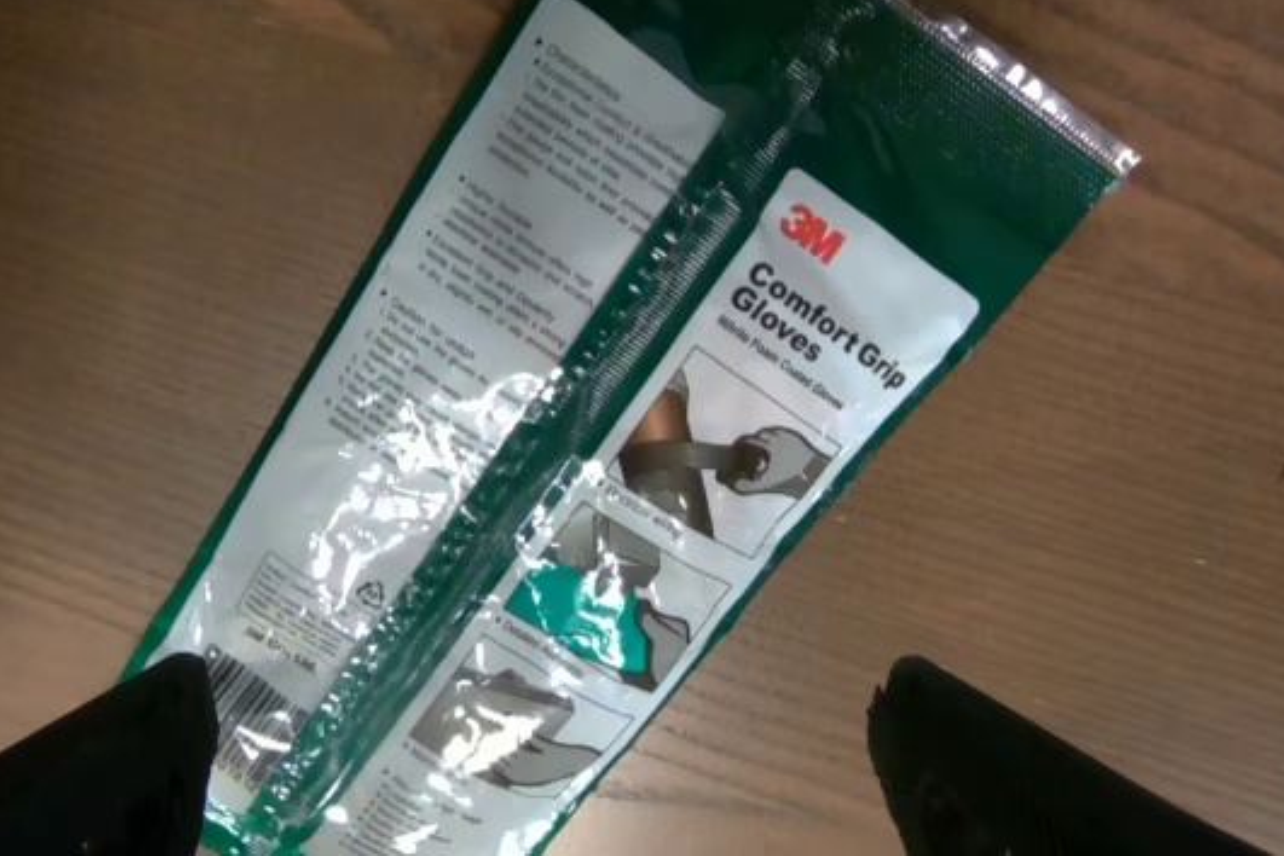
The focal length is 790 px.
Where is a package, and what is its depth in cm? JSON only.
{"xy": [755, 182], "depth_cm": 17.9}
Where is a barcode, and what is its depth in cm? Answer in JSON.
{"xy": [259, 719], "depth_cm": 22.4}
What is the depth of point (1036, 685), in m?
0.227
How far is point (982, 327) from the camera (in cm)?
19.0
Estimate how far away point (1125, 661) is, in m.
0.224
